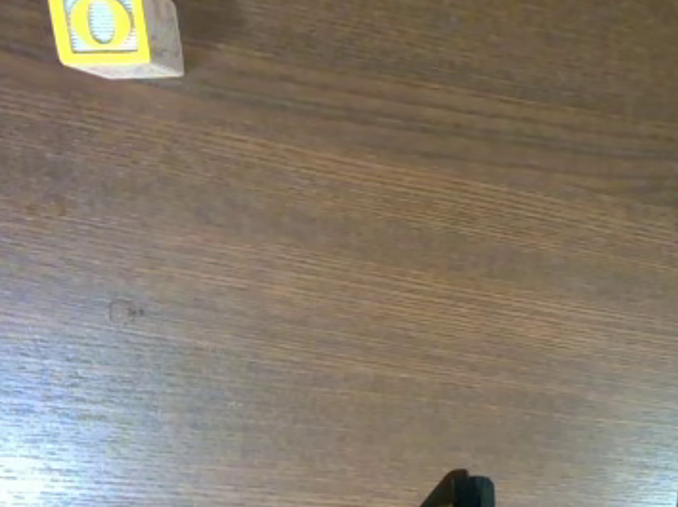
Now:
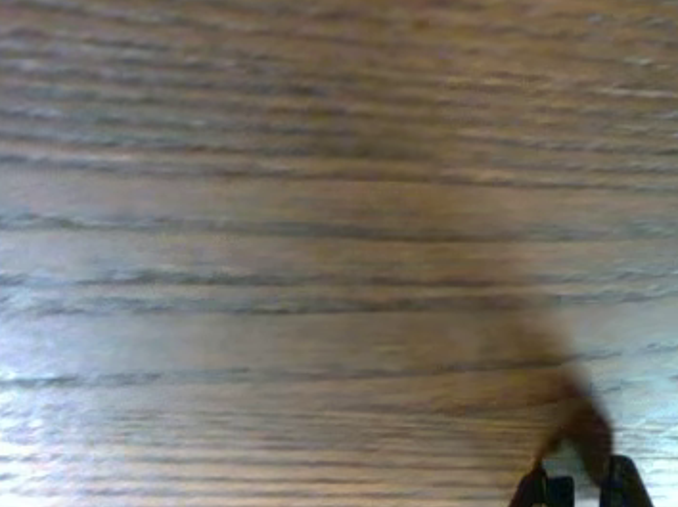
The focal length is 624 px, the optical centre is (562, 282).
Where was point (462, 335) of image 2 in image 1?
[608, 168]
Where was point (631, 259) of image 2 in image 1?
[658, 150]
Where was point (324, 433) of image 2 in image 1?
[564, 196]
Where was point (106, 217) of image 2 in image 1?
[526, 120]
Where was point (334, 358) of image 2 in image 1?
[572, 170]
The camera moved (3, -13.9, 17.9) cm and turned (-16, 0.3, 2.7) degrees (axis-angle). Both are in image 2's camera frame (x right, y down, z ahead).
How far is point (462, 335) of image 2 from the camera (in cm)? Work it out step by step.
Match in image 1: (608, 168)
Lens distortion: small
Corrected for the turn = (608, 168) rotated by (16, -0.3, -2.7) degrees = (599, -29)
Shift in y = -29 - 335 = -364 px
Pixels from centre = -29 - 282 = -311 px
Depth = (focal length * move down - pixels from centre * move ahead) / shift = (624 * (-13.9) - (-311) * 17.9) / (-364) = (-8673.6 - (-5566.9)) / (-364) = -3106.7 / (-364) = 8.5 cm
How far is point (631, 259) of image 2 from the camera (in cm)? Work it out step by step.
Match in image 1: (658, 150)
Lens distortion: small
Corrected for the turn = (658, 150) rotated by (16, -0.3, -2.7) degrees = (653, -54)
Shift in y = -54 - 259 = -313 px
Pixels from centre = -54 - 282 = -336 px
Depth = (focal length * move down - pixels from centre * move ahead) / shift = (624 * (-13.9) - (-336) * 17.9) / (-313) = (-8673.6 - (-6014.4)) / (-313) = -2659.2 / (-313) = 8.5 cm
